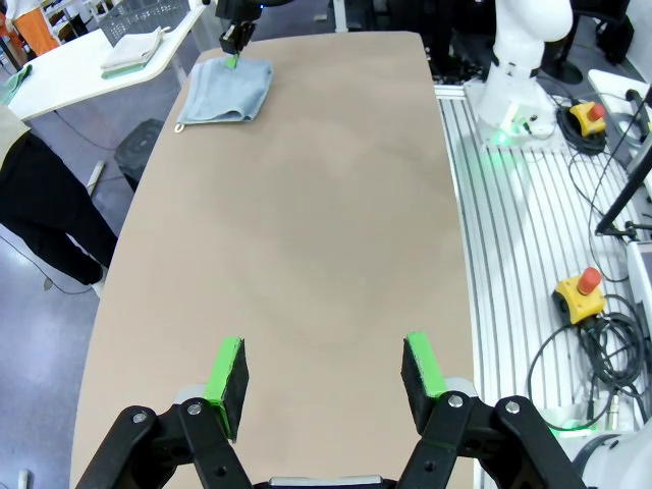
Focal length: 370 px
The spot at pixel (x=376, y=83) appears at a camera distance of 29 inches.
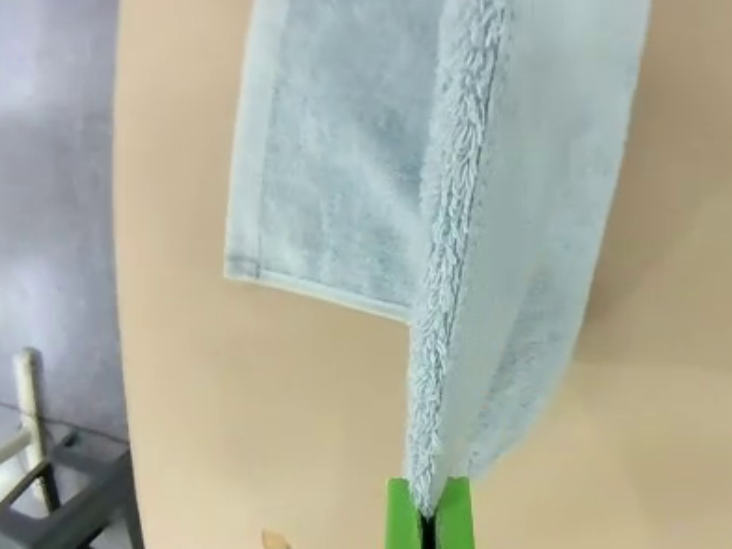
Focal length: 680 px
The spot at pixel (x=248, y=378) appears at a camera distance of 14 inches.
